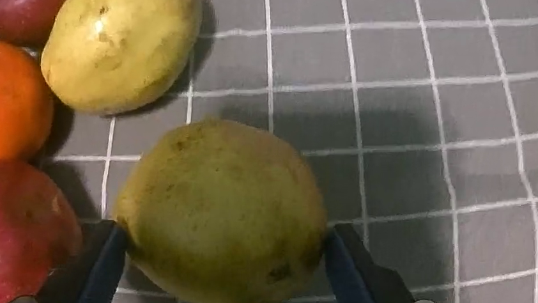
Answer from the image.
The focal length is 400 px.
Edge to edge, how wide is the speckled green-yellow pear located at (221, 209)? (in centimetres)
My estimate is 6.0 centimetres.
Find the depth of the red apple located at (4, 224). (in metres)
About 0.124 metres from the camera.
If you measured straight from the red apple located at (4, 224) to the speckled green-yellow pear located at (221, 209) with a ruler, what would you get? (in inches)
~3.3 inches
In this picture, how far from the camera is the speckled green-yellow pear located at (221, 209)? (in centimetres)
Depth: 9.8 centimetres.
